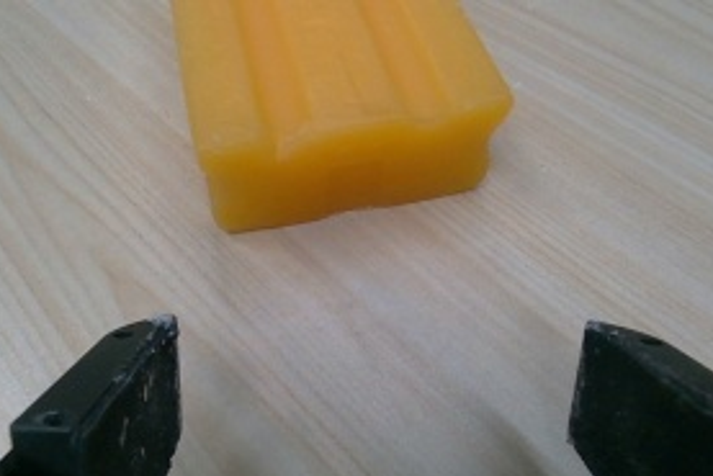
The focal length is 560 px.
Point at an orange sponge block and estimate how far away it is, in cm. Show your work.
Location: (330, 99)
Edges: (189, 115), (505, 115)
Span in pixels = 505 - 189 = 316 px
Actual span: about 7.0 cm
Depth = focal length * actual span / span in pixels = 560 * 7.0 / 316 = 12.4 cm
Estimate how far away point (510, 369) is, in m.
0.125
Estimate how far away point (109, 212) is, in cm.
14.7
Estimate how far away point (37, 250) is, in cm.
14.1
